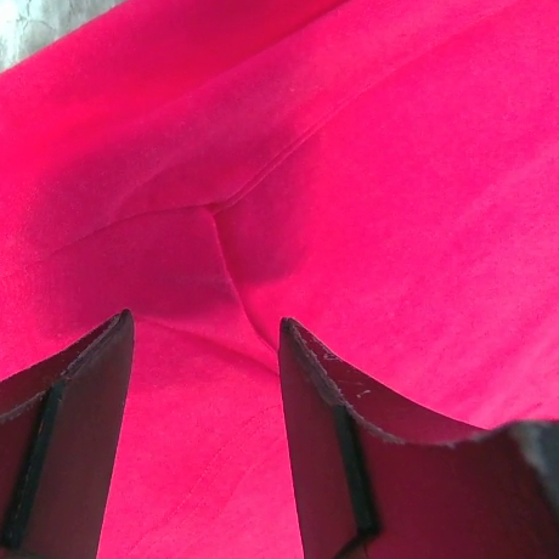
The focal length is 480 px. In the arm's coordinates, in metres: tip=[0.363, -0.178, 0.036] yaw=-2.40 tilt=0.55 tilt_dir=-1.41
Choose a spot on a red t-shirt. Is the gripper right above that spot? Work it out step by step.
Red t-shirt: at (384, 158)
Spot straight below the gripper: (191, 300)
Offset right in the picture ≈ 0.070 m
Offset up in the picture ≈ 0.046 m
Picture right, in the arm's axes = (cos(yaw), sin(yaw)) = (cos(-2.40), sin(-2.40)) = (-0.737, -0.675)
Picture up, in the arm's axes = (-sin(yaw), cos(yaw)) = (0.675, -0.737)
Move = offset right · picture right + offset up · picture up = 0.070 · (-0.737, -0.675) + 0.046 · (0.675, -0.737) = (-0.021, -0.081) m
Goal = tip + move = (0.363, -0.178) + (-0.021, -0.081) = (0.342, -0.259) m
Distance to move = √((-0.021)² + (-0.081)²) = 0.084 m
Lined up (within 0.02 m)? 0.084 ≥ 0.02, so no
